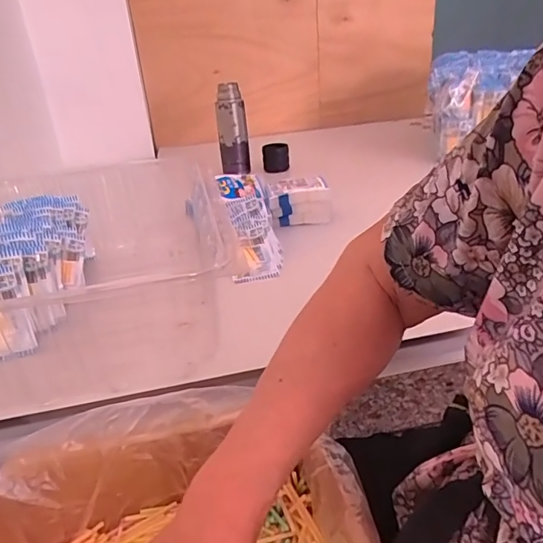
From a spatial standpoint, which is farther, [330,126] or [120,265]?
[330,126]

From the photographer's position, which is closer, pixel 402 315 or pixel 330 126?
pixel 402 315

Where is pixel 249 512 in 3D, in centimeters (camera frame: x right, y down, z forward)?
(-1.4, 15.5, 30.8)

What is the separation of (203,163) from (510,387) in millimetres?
1298

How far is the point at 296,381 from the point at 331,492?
0.10 m

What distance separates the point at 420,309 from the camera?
0.37 metres

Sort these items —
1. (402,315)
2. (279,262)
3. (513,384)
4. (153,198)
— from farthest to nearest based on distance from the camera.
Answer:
(153,198) → (279,262) → (402,315) → (513,384)

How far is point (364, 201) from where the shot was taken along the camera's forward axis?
4.589ft

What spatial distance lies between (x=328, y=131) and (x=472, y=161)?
1.33 m

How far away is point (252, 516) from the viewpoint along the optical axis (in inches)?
12.17

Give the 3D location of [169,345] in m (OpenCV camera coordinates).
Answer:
(-0.115, 0.084, 0.544)

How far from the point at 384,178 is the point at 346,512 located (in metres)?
1.21

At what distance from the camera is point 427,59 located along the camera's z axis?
1578mm

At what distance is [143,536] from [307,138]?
4.219 feet

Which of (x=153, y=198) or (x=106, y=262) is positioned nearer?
(x=106, y=262)

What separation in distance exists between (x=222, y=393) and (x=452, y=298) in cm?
21.9

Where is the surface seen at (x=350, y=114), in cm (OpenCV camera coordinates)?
(26.4, -52.2, 160.3)

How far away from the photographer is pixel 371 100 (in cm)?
159.8

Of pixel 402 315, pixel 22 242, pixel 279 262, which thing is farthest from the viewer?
pixel 279 262

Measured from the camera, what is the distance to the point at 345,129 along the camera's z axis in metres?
1.53

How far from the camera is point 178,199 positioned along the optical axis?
137.9 cm

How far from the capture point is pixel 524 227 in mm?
243

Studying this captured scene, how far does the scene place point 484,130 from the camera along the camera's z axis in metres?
0.28
